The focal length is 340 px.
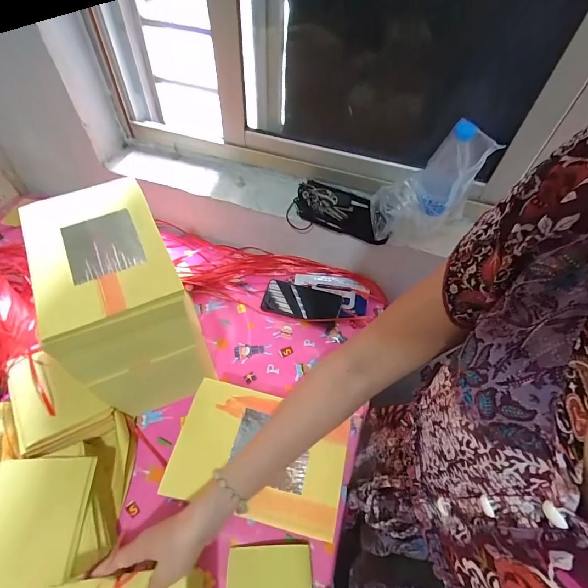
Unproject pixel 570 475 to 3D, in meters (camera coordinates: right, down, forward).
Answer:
(0.141, 0.092, 0.175)

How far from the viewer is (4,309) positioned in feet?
2.04

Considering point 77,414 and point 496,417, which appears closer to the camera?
point 496,417

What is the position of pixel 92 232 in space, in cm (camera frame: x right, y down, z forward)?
(-27.9, -8.5, 47.7)

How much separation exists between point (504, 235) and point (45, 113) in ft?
3.00

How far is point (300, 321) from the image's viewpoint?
28.89 inches

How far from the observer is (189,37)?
32.20 inches

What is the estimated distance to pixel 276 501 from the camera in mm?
447

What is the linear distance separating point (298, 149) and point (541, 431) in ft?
2.25

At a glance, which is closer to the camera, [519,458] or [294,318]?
[519,458]

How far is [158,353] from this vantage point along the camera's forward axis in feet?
1.65

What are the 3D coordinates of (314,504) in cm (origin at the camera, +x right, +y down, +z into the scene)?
(2.7, 27.3, 44.5)

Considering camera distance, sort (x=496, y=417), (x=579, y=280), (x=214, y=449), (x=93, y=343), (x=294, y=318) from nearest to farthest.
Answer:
(x=579, y=280) < (x=496, y=417) < (x=93, y=343) < (x=214, y=449) < (x=294, y=318)

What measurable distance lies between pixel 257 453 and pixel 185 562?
127mm

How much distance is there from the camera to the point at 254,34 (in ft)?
3.64

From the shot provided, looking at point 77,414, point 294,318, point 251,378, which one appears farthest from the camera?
point 294,318

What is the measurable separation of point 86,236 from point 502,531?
538 millimetres

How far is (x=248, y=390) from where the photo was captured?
53.6 cm

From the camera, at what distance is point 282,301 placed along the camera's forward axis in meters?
2.23

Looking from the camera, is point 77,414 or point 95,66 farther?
point 95,66

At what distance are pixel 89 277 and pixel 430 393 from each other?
1.382 feet

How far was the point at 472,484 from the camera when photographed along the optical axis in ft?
0.78

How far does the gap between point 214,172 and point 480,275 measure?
0.72 m
